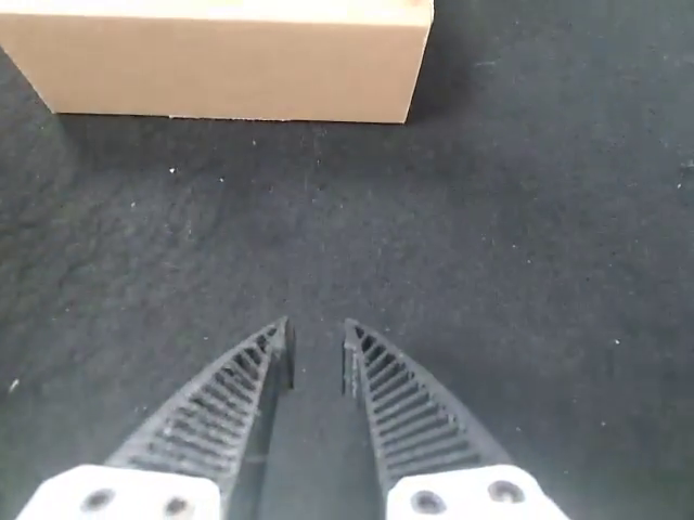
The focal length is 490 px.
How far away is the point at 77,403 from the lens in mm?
176

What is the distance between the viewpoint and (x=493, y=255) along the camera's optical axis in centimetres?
20.1

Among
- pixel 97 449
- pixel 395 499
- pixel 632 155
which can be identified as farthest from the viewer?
pixel 632 155

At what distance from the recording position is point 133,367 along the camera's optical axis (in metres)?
0.18

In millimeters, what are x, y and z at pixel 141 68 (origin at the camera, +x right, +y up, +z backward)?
(-80, 75, -197)

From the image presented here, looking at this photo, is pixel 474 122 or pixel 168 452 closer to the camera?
pixel 168 452

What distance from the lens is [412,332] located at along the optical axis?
0.19 metres

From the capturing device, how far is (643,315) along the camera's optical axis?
0.628 feet

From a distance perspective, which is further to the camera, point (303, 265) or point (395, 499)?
point (303, 265)

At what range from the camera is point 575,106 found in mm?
232

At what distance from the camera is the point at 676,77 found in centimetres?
24.0

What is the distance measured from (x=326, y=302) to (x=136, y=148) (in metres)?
0.11

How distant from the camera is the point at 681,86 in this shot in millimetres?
237

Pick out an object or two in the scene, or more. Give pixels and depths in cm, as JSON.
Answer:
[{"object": "box wall", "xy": [218, 65], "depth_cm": 19.4}]

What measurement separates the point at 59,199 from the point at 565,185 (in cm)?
21.7

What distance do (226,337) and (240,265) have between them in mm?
30

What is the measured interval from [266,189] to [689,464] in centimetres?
18.9

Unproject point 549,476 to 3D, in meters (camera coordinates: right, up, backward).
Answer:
(0.071, -0.075, -0.167)
